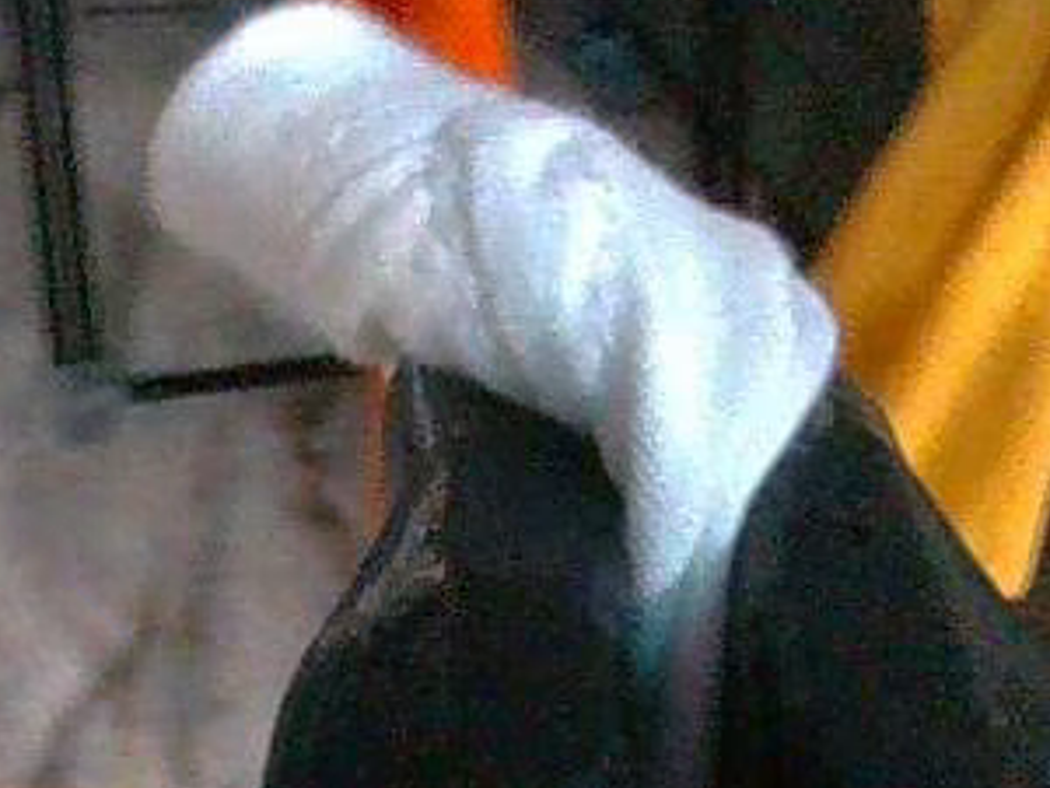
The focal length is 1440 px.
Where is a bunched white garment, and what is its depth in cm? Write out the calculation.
Position in the image: (460, 218)
Endpoints: (421, 364), (600, 126)
Size in pixels = √((600 − 421)² + (364 − 126)²) = 298 px
Actual size ≈ 1.6 cm
Depth = focal length × actual size / size in pixels = 1440 × 1.6 / 298 = 7.7 cm
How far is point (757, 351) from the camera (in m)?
0.07
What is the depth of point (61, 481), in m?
1.11
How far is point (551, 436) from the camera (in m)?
0.07
